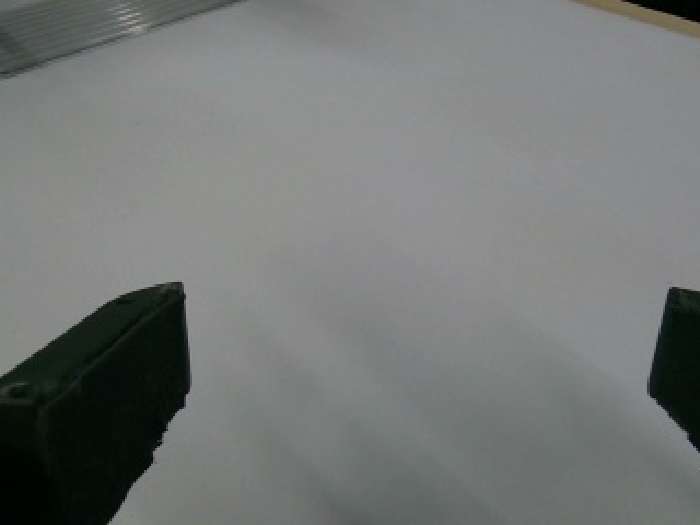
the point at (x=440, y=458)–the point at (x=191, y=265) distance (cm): 11.8
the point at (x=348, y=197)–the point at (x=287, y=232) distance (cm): 3.3
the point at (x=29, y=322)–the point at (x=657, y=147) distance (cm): 29.0
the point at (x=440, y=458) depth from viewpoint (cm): 13.8
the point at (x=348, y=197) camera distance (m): 0.214
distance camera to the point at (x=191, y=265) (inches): 7.5
